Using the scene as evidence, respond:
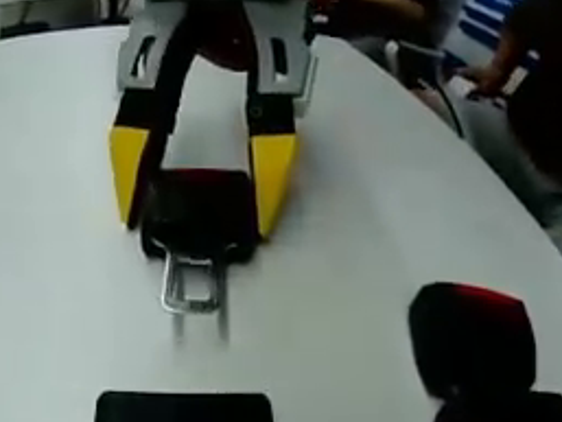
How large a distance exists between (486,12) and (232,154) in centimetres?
193.2

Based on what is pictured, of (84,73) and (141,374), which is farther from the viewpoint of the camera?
(84,73)

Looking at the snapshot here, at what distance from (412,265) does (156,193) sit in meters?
0.132

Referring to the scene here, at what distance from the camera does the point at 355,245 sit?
0.239 metres

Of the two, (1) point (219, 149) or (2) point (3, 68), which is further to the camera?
(2) point (3, 68)

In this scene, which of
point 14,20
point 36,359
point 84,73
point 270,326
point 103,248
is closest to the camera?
point 36,359

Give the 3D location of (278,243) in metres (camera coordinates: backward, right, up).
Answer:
(-0.228, -0.001, -0.016)

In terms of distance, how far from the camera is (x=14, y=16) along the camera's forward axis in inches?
72.44

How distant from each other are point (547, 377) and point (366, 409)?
10.8cm

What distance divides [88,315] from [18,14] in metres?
2.288

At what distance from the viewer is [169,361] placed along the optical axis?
16.0 cm

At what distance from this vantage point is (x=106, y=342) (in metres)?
0.162

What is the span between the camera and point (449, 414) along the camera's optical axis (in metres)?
0.141

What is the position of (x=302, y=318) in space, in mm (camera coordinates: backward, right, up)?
(-191, 10, -44)

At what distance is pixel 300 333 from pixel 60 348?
96mm

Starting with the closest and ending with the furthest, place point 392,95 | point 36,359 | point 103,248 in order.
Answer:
point 36,359 < point 103,248 < point 392,95

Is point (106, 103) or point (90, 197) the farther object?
point (106, 103)

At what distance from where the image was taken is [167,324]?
6.87 inches

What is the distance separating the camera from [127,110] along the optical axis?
0.220 meters

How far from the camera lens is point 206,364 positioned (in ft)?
0.534

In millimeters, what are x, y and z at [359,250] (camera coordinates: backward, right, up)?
(-236, 40, -19)

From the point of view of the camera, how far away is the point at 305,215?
0.252 m

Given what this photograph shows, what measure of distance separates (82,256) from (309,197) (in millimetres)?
130
